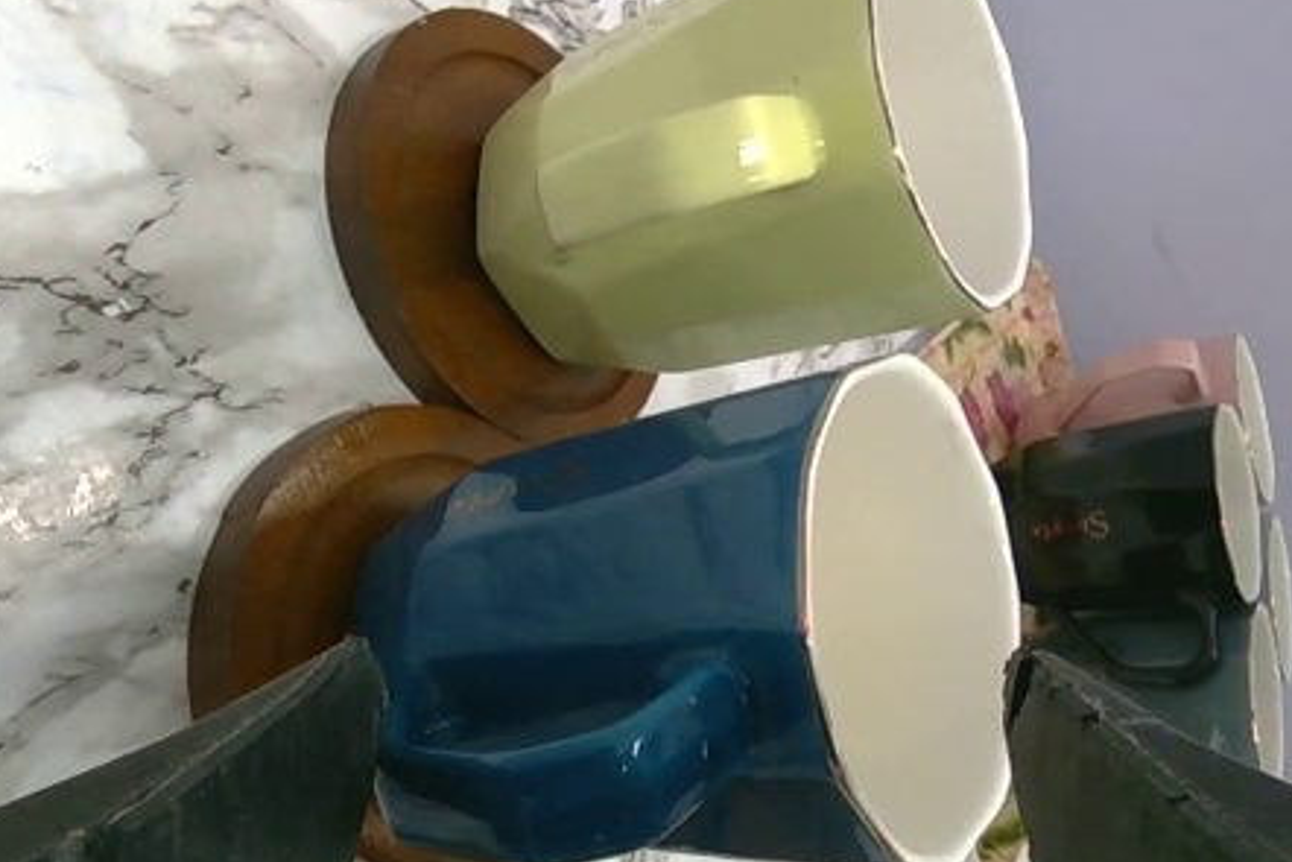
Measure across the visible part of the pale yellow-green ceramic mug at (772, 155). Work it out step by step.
Physical size ≈ 12.7 cm
Edge pixels: (480, 253), (1009, 77)
Apparent size = √((1009 - 480)² + (253 - 77)²) = 558 px
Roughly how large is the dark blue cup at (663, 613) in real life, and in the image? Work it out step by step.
Physical size ≈ 12.5 cm
Edge pixels: (358, 613), (1015, 613)
Apparent size = 1015 - 358 = 657 px
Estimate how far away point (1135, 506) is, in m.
0.46
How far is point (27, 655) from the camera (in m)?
0.18
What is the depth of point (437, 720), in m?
0.19
